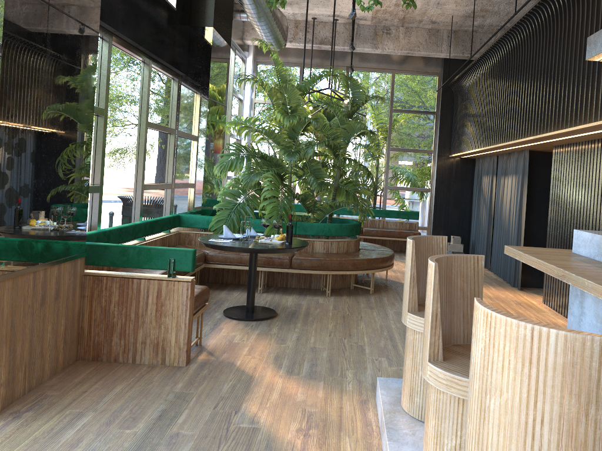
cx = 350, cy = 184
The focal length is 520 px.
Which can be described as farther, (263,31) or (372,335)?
(263,31)

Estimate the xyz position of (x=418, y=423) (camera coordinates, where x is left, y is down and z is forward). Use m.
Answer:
(-0.37, 1.29, 2.81)

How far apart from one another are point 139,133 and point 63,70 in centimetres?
241

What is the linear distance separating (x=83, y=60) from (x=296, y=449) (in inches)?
112

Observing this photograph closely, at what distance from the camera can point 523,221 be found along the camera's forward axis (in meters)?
7.48

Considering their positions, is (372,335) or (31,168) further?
(372,335)

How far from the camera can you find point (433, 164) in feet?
36.0

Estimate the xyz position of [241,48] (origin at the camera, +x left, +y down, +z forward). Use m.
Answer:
(2.11, -2.60, 10.02)

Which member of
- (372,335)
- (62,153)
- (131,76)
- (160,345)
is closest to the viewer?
(62,153)

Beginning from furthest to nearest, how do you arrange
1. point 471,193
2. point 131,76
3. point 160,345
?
point 471,193 → point 131,76 → point 160,345

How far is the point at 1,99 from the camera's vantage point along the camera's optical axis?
9.10ft

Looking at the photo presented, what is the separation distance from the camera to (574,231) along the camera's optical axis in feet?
11.2

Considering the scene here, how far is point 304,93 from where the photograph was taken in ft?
25.6

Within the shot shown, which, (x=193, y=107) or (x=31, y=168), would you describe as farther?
(x=193, y=107)

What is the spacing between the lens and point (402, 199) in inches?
434

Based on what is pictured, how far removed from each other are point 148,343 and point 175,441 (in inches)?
46.6

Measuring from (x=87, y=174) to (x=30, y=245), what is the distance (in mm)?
757

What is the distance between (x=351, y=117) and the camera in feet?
24.4

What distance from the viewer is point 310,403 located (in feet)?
10.8

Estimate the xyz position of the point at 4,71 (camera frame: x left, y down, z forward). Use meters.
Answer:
(1.85, -0.60, 2.79)

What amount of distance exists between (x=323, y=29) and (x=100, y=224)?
6.51 meters

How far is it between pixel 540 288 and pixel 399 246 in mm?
3624

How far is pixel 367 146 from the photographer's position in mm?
11006
